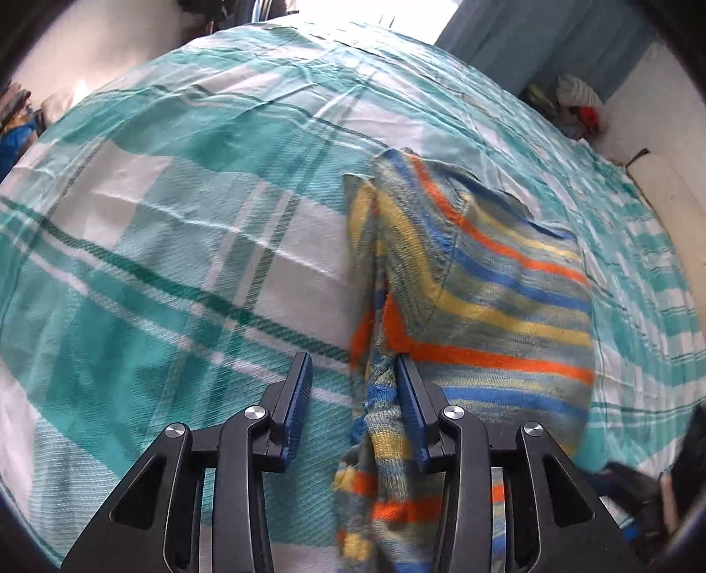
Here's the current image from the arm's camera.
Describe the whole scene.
A folded knit garment with orange, blue, yellow and grey stripes lies on a teal and white plaid cloth. A black gripper reaches in from the bottom, with one finger over the garment. Pale walls, a blue-grey curtain and some cluttered items are visible in the background.

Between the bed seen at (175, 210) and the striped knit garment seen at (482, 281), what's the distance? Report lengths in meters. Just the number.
0.176

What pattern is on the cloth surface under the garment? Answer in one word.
Plaid

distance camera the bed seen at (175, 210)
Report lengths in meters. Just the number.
0.123

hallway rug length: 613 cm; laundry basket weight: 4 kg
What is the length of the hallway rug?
The hallway rug is 613 cm long.

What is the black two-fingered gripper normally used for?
It is used for grasping and holding objects so they can be moved.

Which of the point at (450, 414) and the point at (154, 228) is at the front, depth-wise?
point at (450, 414)

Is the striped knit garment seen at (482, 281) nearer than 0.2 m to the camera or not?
Yes

